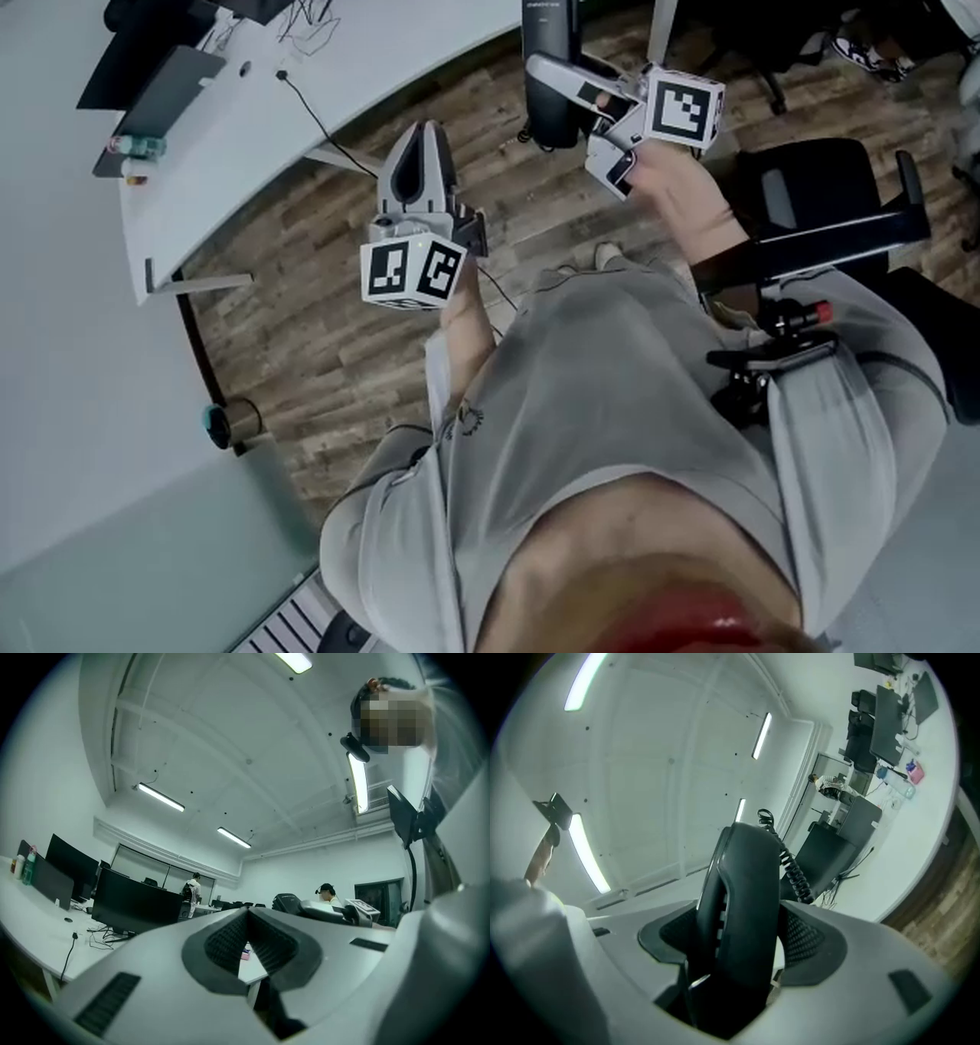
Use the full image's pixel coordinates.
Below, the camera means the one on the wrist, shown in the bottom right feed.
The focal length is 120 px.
Tell me how much more distant the spot at pixel (763, 759) is than the spot at pixel (653, 756). Measure in centimetres. No need to be exact.
By about 179 centimetres.
In three-dimensional space, how far apart are the spot at pixel (629, 860) and the spot at pixel (711, 795)? Measure in centimetres. No need to be exact.
It's about 225 centimetres.
What's the additional depth of the spot at pixel (721, 777) compared with the spot at pixel (653, 833)? Measure in centimetres. No need to be exact.
51 centimetres, approximately.
How far is the spot at pixel (711, 795) from where the picture was taken? Measure in centimetres. No need to be exact.
About 257 centimetres from the camera.
Estimate the distance that separates the spot at pixel (653, 756) and the spot at pixel (653, 833). Measure in centimetres. No need to be exact.
Close to 136 centimetres.
Estimate how far from the lens the spot at pixel (766, 764) is. Measure in centimetres. No need to be exact.
The depth is 320 centimetres.
Can you tell how far the spot at pixel (629, 860) is from the camera? Measure in centimetres. No need to be exact.
That's 177 centimetres.
